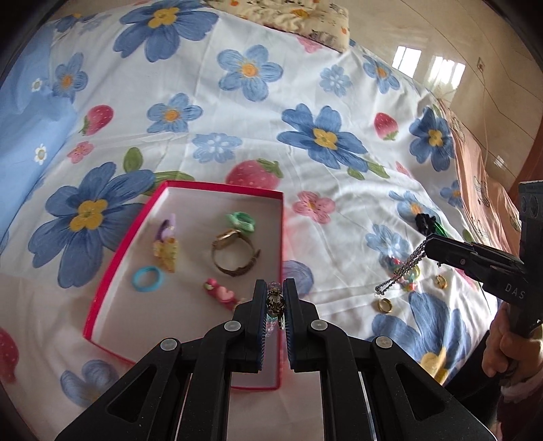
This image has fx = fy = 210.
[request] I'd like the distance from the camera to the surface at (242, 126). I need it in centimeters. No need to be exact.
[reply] 49
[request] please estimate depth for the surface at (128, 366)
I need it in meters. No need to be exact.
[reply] 0.14
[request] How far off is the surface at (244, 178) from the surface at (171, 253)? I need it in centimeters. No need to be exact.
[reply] 22
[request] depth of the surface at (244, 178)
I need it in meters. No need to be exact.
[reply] 0.39
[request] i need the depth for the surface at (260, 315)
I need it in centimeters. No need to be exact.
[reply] 9
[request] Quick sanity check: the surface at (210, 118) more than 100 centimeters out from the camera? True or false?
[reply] false
